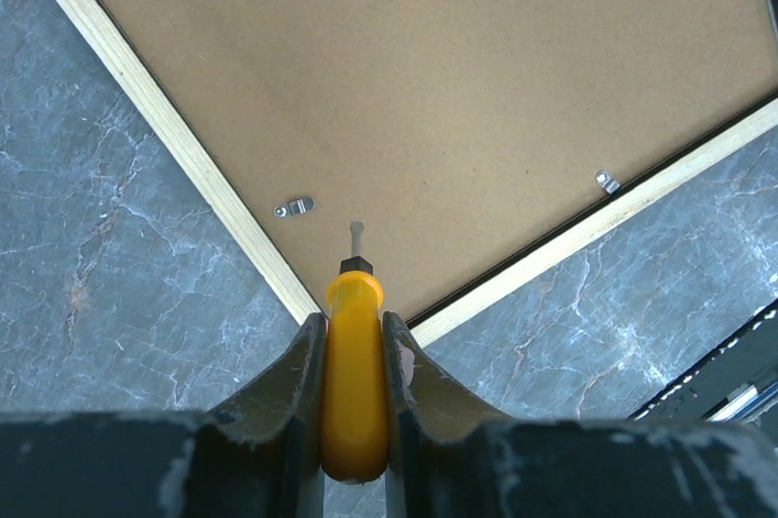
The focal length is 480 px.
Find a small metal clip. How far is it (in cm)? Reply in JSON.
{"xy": [300, 206], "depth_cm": 26.4}
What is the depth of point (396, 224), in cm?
27.6
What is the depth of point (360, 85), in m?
0.251
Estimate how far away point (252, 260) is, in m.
0.259
